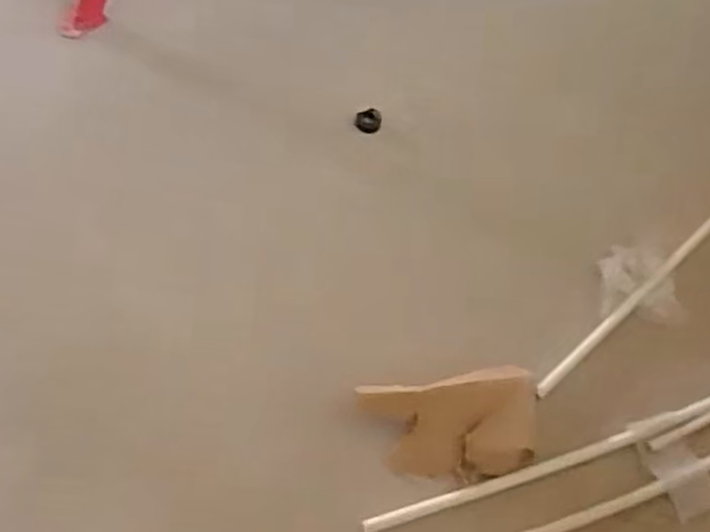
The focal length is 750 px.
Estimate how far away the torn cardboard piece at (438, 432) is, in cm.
128.6
